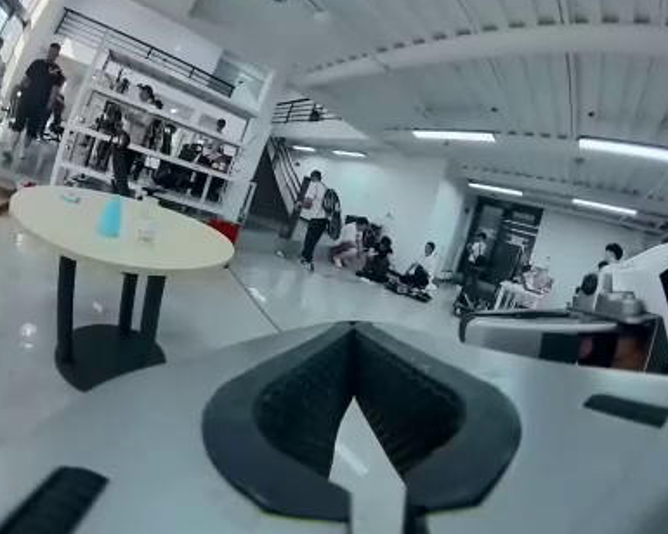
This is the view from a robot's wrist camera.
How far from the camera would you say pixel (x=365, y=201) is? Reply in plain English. The distance between the lens and pixel (x=365, y=201) is 5.43m.
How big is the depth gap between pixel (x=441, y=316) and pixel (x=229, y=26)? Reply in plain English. From the camera, pixel (x=441, y=316) is more distant than pixel (x=229, y=26) by 1.50m.
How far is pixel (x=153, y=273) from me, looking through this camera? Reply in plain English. Relative to the camera, pixel (x=153, y=273) sits at a depth of 0.74m.
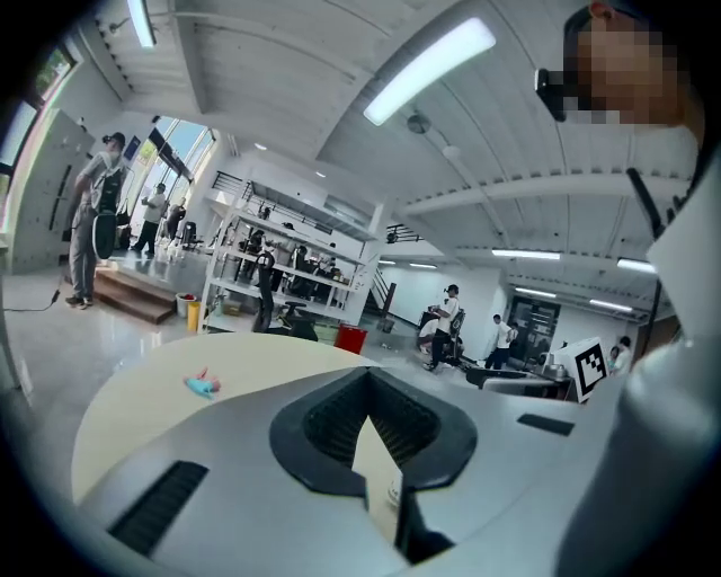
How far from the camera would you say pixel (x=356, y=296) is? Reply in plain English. The distance between the lens and pixel (x=356, y=296) is 2.76m.
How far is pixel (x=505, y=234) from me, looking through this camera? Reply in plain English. Relative to the camera, pixel (x=505, y=234) sits at a depth of 2.52m.
